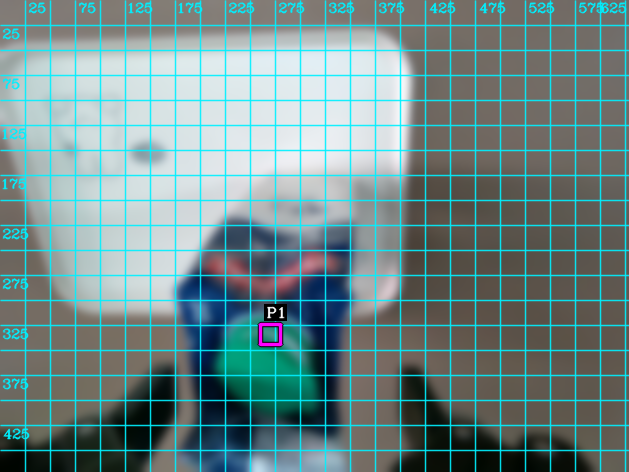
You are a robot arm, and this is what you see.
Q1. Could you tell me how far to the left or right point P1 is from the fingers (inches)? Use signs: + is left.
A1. 0.2

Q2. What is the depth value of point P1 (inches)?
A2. 4.9

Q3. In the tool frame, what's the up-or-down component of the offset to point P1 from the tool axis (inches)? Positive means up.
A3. 1.3

